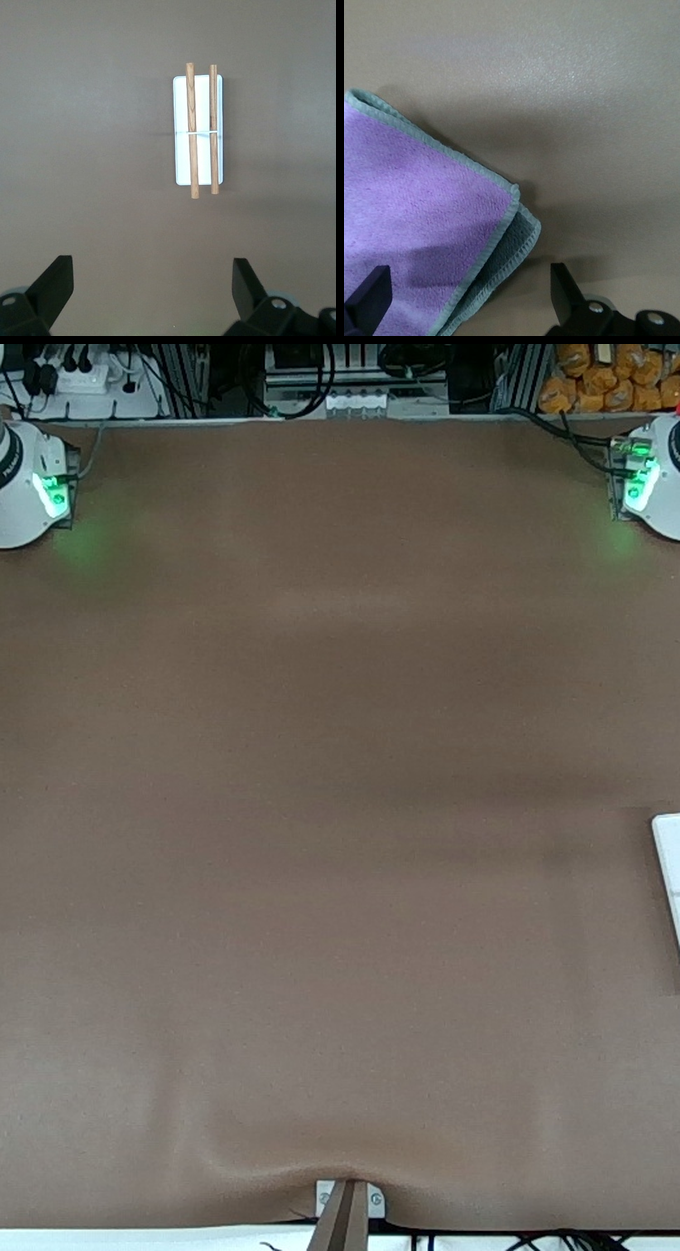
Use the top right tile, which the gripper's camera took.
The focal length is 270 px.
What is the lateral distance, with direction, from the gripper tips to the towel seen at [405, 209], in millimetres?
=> 38 mm to the left
